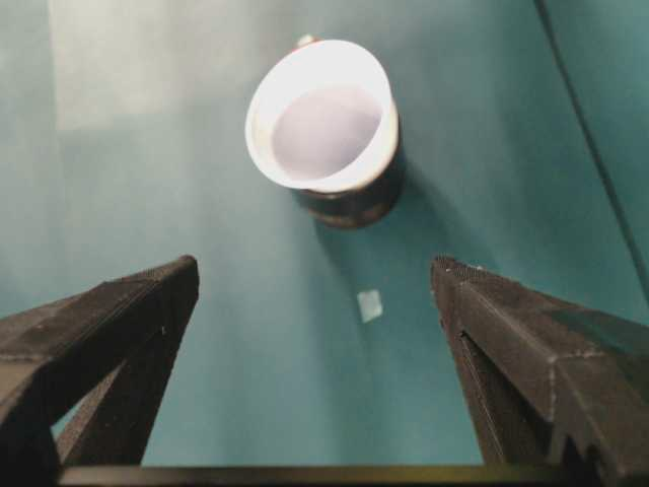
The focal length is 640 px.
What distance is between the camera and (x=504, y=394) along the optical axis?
9.8cm

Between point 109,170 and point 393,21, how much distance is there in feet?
0.720

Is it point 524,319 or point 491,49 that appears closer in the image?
point 524,319

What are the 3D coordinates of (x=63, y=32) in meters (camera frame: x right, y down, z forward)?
(-0.207, -0.182, 0.475)

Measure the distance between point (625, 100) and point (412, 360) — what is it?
0.205 m

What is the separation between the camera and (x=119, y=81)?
453 millimetres

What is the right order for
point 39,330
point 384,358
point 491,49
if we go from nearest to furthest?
point 39,330 < point 384,358 < point 491,49

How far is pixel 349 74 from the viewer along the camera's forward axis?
332 millimetres

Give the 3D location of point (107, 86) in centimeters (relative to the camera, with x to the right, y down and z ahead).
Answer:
(-16.5, -13.5, 45.4)

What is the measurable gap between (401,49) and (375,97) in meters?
0.108

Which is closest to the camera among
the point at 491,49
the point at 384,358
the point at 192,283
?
the point at 192,283

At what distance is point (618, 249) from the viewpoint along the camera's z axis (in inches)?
14.21

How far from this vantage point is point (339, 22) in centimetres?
43.4

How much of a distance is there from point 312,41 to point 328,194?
0.511 feet

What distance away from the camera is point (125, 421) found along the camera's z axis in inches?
3.86

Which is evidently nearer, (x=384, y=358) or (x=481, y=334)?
(x=481, y=334)

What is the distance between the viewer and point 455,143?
0.395m

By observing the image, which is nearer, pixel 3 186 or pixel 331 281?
pixel 331 281

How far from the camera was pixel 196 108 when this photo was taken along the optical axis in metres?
0.436

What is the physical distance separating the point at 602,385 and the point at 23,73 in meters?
0.511

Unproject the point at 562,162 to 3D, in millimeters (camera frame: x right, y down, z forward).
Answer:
(135, -67, 380)

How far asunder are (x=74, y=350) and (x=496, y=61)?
388mm

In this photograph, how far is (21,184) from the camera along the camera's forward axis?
1.459 ft
